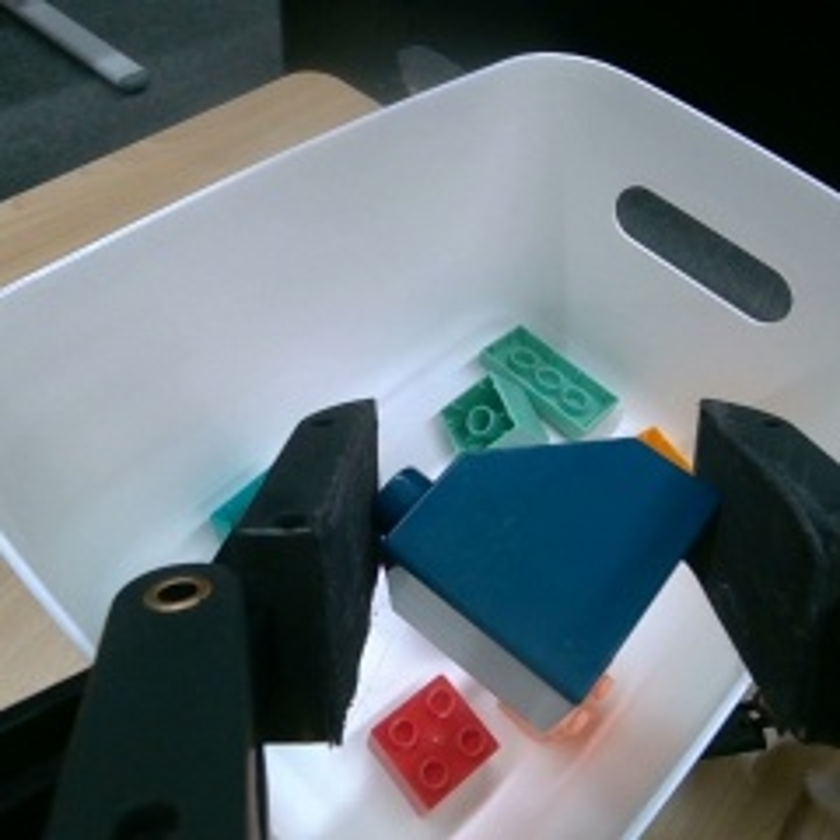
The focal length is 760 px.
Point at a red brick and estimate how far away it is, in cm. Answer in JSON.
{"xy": [432, 740], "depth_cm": 25.1}
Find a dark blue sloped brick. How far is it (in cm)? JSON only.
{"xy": [544, 558], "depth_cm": 8.8}
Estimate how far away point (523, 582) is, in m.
0.086
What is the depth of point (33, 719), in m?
0.063
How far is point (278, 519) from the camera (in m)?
0.073
